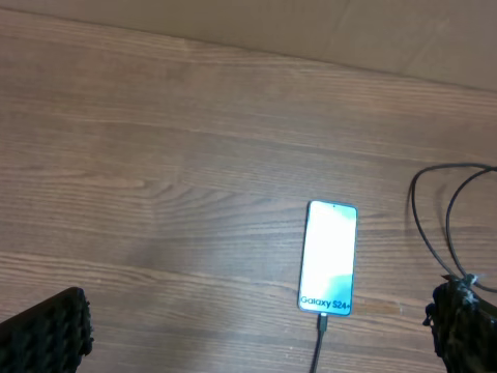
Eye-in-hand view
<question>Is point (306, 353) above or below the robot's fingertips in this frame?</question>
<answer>Below</answer>
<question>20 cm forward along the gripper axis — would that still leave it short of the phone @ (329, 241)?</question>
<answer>Yep</answer>
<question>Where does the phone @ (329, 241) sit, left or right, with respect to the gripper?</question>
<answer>right</answer>
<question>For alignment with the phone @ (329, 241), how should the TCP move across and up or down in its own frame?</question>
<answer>11.4 cm right; 21.6 cm down</answer>
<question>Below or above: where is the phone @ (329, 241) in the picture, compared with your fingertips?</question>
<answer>Above</answer>
